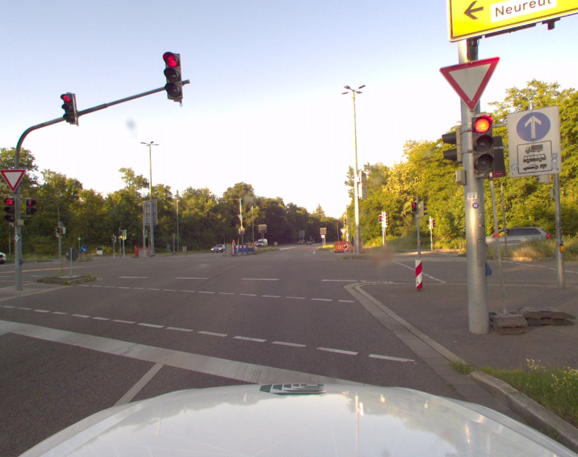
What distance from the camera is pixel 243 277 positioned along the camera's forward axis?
1500 cm

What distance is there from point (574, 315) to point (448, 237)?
50.6 metres

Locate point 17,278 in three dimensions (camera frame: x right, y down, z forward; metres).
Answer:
(-12.98, 2.36, 18.55)

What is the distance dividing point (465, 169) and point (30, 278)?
745 inches

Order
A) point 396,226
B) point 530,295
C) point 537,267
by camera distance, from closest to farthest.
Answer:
point 530,295 → point 537,267 → point 396,226

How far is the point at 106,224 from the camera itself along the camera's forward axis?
6520 centimetres

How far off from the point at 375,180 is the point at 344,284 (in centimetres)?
6855

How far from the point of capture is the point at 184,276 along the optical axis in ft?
53.2

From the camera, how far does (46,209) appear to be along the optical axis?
72918 millimetres

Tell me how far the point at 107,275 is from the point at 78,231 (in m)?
55.7

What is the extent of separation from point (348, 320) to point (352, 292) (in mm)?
3434

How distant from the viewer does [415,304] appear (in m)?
8.30

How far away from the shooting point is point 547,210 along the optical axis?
3836cm

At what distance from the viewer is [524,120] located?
18.0ft

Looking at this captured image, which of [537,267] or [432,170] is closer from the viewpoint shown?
[537,267]

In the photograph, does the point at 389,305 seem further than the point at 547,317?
Yes

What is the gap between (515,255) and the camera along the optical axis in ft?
59.4

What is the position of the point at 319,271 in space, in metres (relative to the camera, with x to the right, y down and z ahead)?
(1.23, 1.76, 16.03)

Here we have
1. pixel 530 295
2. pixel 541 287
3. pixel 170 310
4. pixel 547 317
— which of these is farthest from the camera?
pixel 541 287

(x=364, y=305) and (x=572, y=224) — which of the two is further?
(x=572, y=224)

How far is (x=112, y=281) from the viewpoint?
15295mm

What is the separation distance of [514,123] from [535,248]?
574 inches

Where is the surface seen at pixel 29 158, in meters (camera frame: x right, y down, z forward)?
(-48.38, -12.83, 72.75)
